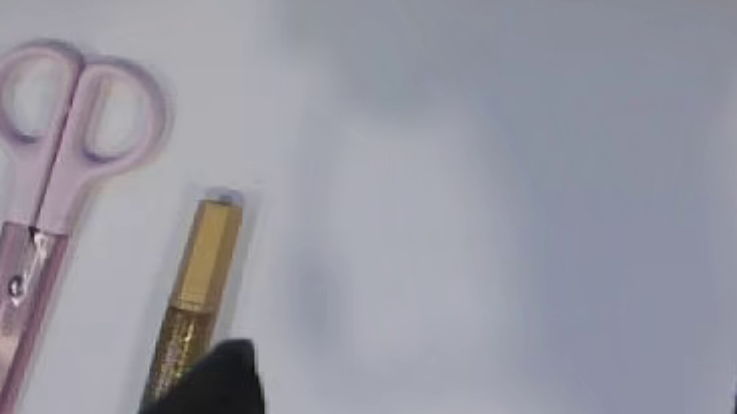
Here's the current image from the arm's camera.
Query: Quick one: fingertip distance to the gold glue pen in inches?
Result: 7.7 in.
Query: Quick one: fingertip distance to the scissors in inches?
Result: 8.8 in.
